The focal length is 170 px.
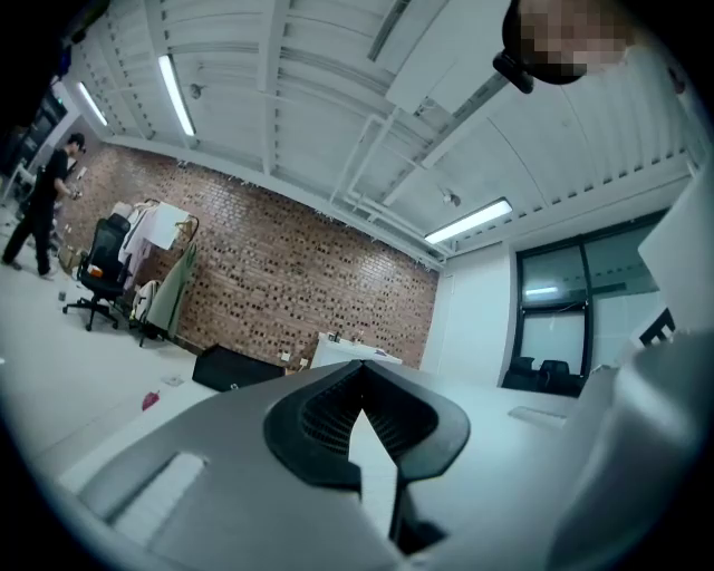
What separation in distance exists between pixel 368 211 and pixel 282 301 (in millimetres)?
1671

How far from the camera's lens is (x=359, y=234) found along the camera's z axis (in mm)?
2520

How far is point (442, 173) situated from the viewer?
1600mm

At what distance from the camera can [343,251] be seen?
237.8cm

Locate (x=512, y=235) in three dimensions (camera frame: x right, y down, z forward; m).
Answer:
(2.099, -0.646, 1.781)

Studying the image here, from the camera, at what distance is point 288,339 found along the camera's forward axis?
194.3 cm

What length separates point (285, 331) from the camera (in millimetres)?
1941

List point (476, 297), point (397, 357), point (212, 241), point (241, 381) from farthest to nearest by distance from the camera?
point (397, 357) > point (476, 297) > point (212, 241) > point (241, 381)

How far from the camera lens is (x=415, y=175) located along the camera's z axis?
158.5cm

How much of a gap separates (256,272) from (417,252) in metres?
2.47

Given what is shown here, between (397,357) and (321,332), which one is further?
(397,357)

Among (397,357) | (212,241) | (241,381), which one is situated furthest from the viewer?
(397,357)

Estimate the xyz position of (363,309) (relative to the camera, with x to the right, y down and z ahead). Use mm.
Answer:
(57, 379, 2369)

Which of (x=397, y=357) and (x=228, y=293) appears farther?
(x=397, y=357)

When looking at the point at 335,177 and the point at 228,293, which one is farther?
the point at 335,177

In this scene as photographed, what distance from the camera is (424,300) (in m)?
2.83

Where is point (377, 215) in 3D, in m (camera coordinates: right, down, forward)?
(0.264, -0.962, 2.294)

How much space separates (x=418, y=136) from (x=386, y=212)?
1.02 metres

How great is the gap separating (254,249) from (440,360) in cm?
308.1

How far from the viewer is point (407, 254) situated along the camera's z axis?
9.255 ft

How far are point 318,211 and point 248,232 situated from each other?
102.3 centimetres

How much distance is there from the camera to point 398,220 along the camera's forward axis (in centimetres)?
224.7

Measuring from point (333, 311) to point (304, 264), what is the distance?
732mm
